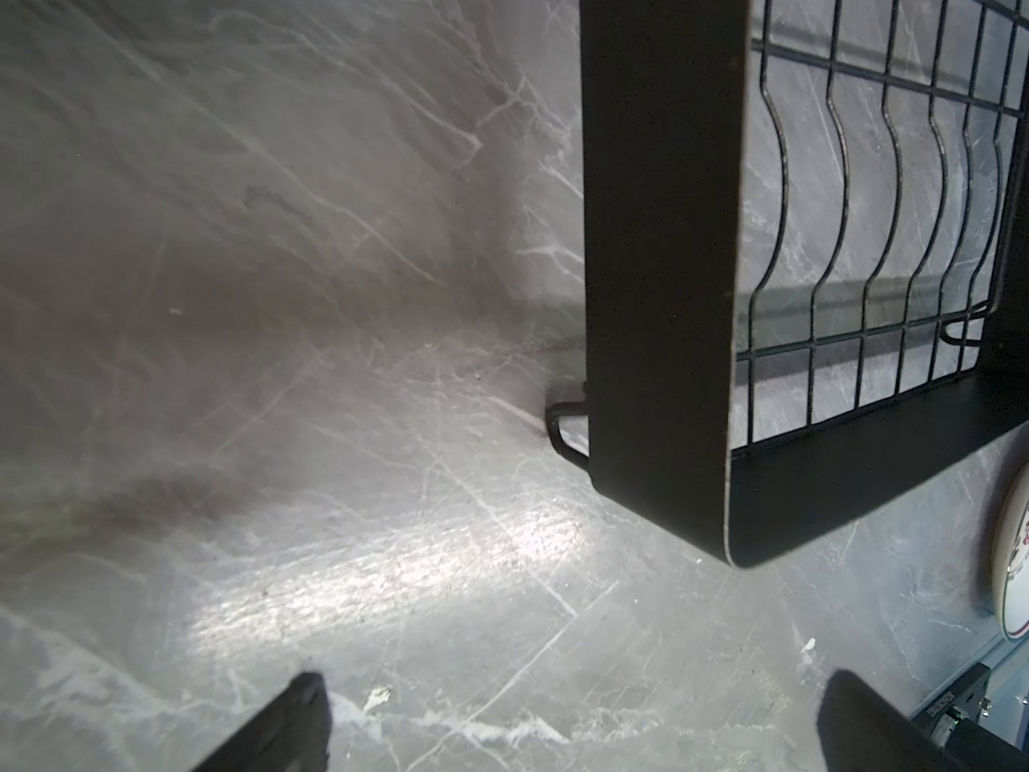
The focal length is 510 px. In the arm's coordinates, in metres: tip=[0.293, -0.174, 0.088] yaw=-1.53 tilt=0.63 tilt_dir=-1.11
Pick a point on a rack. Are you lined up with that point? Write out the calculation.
Rack: at (861, 208)
Where the gripper would land if it went straight down: (447, 543)
Gap right in the picture ≈ 0.202 m
Gap up in the picture ≈ 0.105 m
Picture right, in the arm's axes = (cos(yaw), sin(yaw)) = (cos(-1.53), sin(-1.53)) = (0.041, -0.999)
Picture up, in the arm's axes = (-sin(yaw), cos(yaw)) = (0.999, 0.041)
Move = gap right × picture right + gap up × picture up = 0.202 × (0.041, -0.999) + 0.105 × (0.999, 0.041) = (0.113, -0.197) m
Goal = tip + move = (0.293, -0.174) + (0.113, -0.197) = (0.406, -0.371) m
Length of the move = √(0.113² + (-0.197)²) = 0.227 m
Lined up (within 0.02 m)? 0.227 ≥ 0.02, so no
